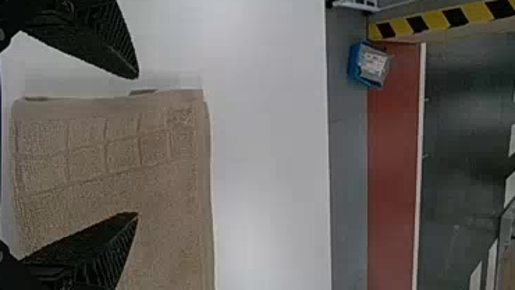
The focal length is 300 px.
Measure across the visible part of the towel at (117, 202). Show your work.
Real size: about 17.4 cm
Edge pixels: (12, 205), (209, 201)
Size in the image = sqrt((209 - 12)^2 + (205 - 201)^2) = 197 px
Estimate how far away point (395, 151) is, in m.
2.406
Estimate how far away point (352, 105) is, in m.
1.957
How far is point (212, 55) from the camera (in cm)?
32.5
